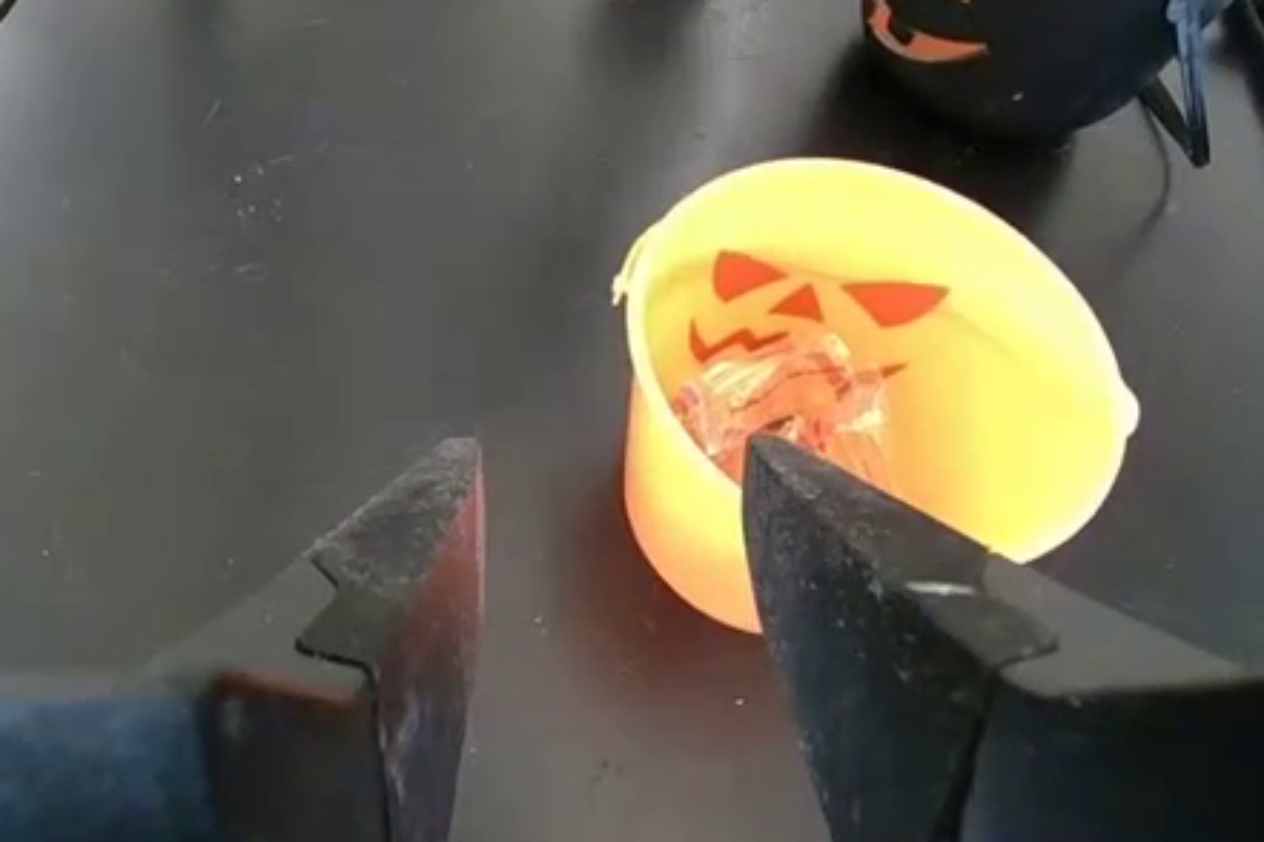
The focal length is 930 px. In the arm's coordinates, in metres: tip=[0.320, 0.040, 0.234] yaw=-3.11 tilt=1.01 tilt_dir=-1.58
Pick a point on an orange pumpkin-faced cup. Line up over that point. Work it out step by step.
Orange pumpkin-faced cup: at (818, 242)
Going straight down, the gripper lands at: (501, 837)
Offset right in the picture: about 0.105 m
Offset up in the picture: about 0.177 m
Picture right, in the arm's axes = (cos(yaw), sin(yaw)) = (cos(-3.11), sin(-3.11)) = (-1.000, -0.032)
Picture up, in the arm's axes = (-sin(yaw), cos(yaw)) = (0.032, -1.000)
Move = offset right * picture right + offset up * picture up = 0.105 * (-1.000, -0.032) + 0.177 * (0.032, -1.000) = (-0.099, -0.180) m
Goal = tip + move = (0.320, 0.040) + (-0.099, -0.180) = (0.221, -0.140) m
Distance to move = sqrt((-0.099)^2 + (-0.180)^2) = 0.205 m
Lined up already (within 0.02 m)? 0.205 >= 0.02, so no
